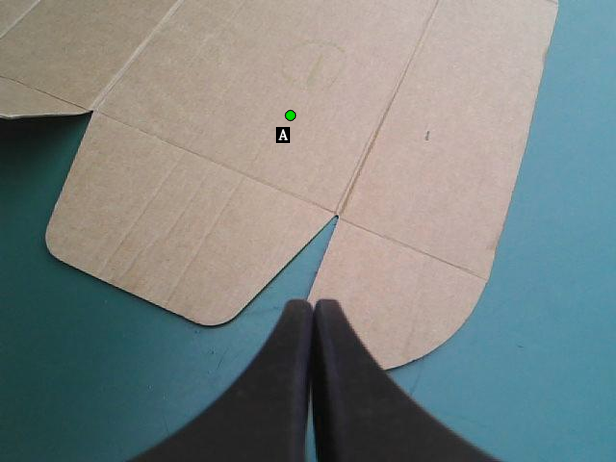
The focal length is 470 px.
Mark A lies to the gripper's left.
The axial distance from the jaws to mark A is 203mm.
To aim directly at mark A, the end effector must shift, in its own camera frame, up.
